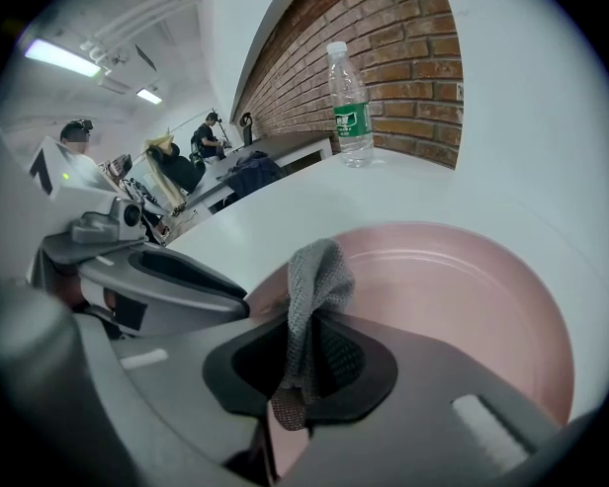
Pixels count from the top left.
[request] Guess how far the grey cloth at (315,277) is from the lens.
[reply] About 10.2 centimeters
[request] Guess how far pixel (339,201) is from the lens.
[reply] About 21.1 centimeters
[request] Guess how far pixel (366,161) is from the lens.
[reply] About 25.6 centimeters
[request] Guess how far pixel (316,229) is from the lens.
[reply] About 18.4 centimeters
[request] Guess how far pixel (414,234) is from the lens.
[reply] About 10.6 centimeters
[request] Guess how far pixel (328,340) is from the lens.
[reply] About 7.8 centimeters
